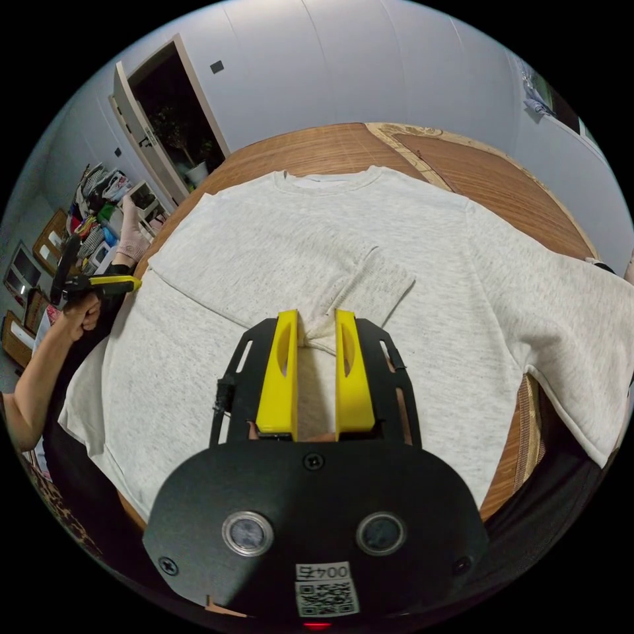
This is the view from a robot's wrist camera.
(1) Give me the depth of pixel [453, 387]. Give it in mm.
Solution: Its depth is about 139 millimeters.
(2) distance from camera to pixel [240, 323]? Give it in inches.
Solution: Approximately 8.7 inches.
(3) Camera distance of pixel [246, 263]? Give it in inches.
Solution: Estimated at 10.3 inches.
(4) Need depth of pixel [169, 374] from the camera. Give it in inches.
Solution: 8.4 inches from the camera.
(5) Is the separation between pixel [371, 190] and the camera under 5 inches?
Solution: No.
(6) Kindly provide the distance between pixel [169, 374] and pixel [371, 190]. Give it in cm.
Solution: It's about 46.9 centimeters.
